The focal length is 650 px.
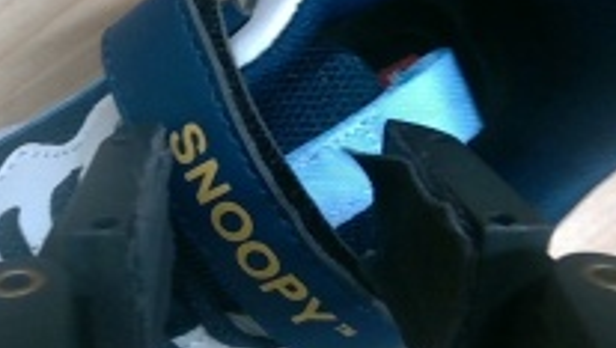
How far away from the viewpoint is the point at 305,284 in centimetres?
9.3

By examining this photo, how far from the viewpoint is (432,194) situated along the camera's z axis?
93 millimetres

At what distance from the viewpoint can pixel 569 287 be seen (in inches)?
3.00

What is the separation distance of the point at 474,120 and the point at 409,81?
0.021 metres

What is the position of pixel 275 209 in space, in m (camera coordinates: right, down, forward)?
(-0.005, 0.005, 0.088)

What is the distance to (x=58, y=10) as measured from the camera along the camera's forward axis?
175mm

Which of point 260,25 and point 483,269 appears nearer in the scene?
point 483,269

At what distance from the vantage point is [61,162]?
0.112 meters

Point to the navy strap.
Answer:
(257, 233)

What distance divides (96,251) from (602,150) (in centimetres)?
10.5

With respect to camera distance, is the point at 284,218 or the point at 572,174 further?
the point at 572,174

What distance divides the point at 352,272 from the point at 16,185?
0.062m

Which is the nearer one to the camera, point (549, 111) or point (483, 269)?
point (483, 269)

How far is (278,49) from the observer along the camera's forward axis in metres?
0.111

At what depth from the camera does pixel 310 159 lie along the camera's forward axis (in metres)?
0.123

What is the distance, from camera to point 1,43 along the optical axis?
0.169 meters

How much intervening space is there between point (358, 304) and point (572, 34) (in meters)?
0.071

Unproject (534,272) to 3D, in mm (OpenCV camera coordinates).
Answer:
(27, 12, 82)
